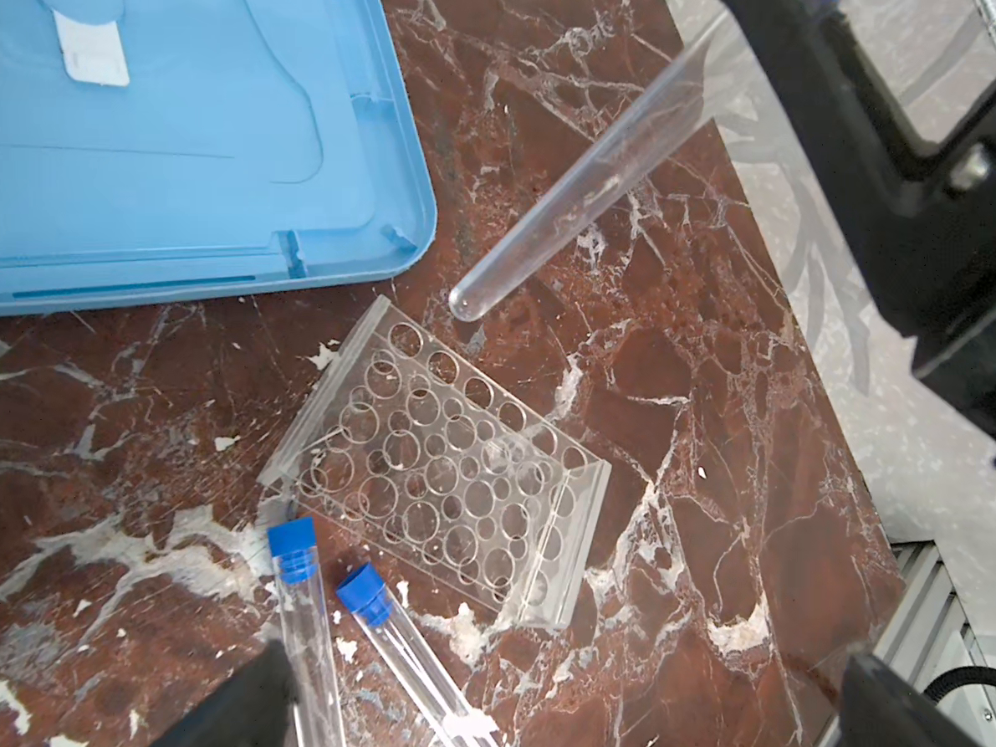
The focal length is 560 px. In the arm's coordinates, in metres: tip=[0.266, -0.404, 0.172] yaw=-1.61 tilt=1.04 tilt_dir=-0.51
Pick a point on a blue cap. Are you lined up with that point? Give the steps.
Blue cap: pixel (360, 592)
Going straight down, the gripper lands at: (297, 661)
Offset right in the picture: about 0.016 m
Offset up in the picture: about 0.023 m
Picture right, in the arm's axes = (cos(yaw), sin(yaw)) = (cos(-1.61), sin(-1.61)) = (-0.039, -0.999)
Picture up, in the arm's axes = (-sin(yaw), cos(yaw)) = (0.999, -0.039)
Move = offset right * picture right + offset up * picture up = 0.016 * (-0.039, -0.999) + 0.023 * (0.999, -0.039) = (0.022, -0.017) m
Target = tip + move = (0.266, -0.404) + (0.022, -0.017) = (0.288, -0.421) m
Length of the move = sqrt(0.022^2 + (-0.017)^2) = 0.028 m
Lined up (within 0.02 m)? 0.028 >= 0.02, so no
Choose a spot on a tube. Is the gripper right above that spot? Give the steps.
Tube: pixel (461, 725)
Going straight down, the gripper lands at: (297, 661)
Offset right in the picture: about 0.069 m
Offset up in the picture: about -0.024 m
Picture right, in the arm's axes = (cos(yaw), sin(yaw)) = (cos(-1.61), sin(-1.61)) = (-0.039, -0.999)
Picture up, in the arm's axes = (-sin(yaw), cos(yaw)) = (0.999, -0.039)
Move = offset right * picture right + offset up * picture up = 0.069 * (-0.039, -0.999) + (-0.024) * (0.999, -0.039) = (-0.027, -0.068) m
Target = tip + move = (0.266, -0.404) + (-0.027, -0.068) = (0.239, -0.472) m
Length of the move = sqrt((-0.027)^2 + (-0.068)^2) = 0.073 m
Lined up (within 0.02 m)? 0.073 >= 0.02, so no
